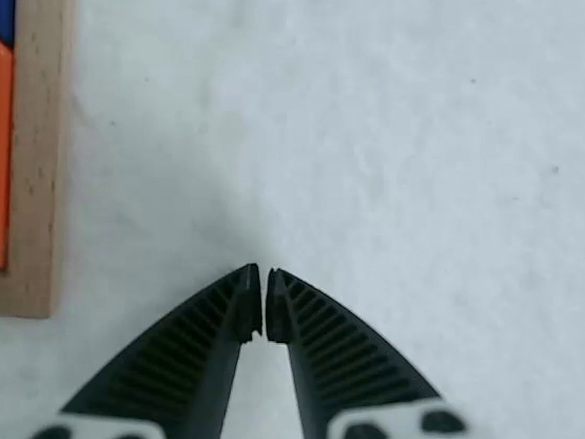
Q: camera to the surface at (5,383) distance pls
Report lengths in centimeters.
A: 12.7 centimeters.
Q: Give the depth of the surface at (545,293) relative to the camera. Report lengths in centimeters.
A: 14.0 centimeters.
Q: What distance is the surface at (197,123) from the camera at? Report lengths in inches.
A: 4.8 inches.
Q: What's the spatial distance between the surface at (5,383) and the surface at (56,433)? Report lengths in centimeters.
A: 6.5 centimeters.
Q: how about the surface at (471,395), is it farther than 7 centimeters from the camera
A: Yep.
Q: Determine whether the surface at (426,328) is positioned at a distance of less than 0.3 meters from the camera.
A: Yep.
